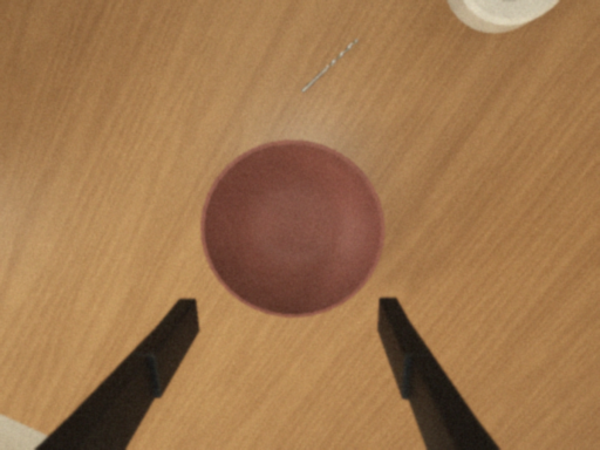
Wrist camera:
Which is more close to camera, the bowl seen at (292,229) or pixel (363,384)?
bowl seen at (292,229)
What distance separates pixel (524,407) from the camera? In mm, please. Leave out the unit.
331
Estimate the camera's range to pixel (263,116). In mm, please. Leave out the unit.
264
Checking: how far is pixel (9,117) from my camera right now? In mm, please. Leave out the unit.
268
Tell me the distance from the camera to pixel (77,68). In mm, please. Leave out the unit.
257
Say the depth of pixel (399,172). In mm, please. Leave out the unit.
274
Give the 3D distance separating pixel (9,117) and the bowl seen at (292,229). In mm, please. Leave out the unit.
254
How far off is pixel (469,102) from whoever took this picture? In mm, please. Leave out the unit.
260
